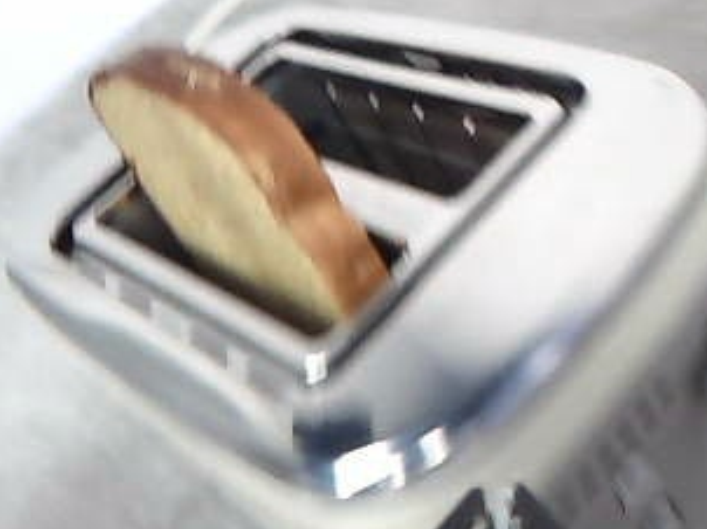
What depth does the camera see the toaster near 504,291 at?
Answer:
about 0.243 meters
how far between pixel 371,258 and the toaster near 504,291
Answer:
about 0.053 meters
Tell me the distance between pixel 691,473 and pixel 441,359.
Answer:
about 0.081 meters
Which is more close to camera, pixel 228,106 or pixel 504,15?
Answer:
pixel 228,106
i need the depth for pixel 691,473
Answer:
about 0.267 meters
